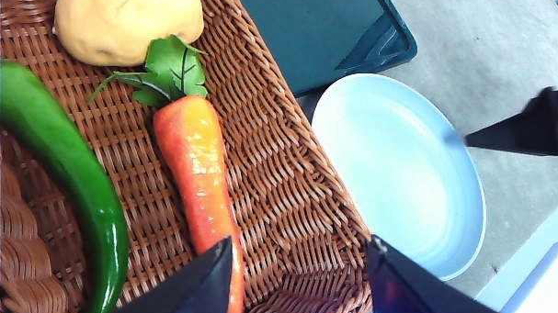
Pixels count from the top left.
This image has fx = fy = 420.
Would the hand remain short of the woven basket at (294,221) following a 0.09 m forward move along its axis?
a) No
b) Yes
b)
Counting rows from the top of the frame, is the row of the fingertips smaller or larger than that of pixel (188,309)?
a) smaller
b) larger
a)
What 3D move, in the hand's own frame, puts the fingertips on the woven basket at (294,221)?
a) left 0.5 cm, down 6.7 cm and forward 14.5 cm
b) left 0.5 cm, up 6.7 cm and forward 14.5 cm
a)
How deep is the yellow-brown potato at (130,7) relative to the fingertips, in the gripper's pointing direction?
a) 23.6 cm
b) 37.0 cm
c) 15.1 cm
c)
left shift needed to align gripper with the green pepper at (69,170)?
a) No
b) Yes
b)
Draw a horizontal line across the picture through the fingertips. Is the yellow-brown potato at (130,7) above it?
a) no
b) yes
b)
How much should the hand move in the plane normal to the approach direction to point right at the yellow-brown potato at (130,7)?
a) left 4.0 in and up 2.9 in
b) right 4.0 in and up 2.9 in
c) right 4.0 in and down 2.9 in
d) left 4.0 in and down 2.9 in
a)
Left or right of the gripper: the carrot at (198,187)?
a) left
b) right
a)
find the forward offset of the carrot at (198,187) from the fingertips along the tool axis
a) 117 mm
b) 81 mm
a)
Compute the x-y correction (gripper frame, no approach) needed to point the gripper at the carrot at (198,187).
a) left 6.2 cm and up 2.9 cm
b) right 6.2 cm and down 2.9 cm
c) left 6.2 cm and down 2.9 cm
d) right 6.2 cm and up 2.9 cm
c)
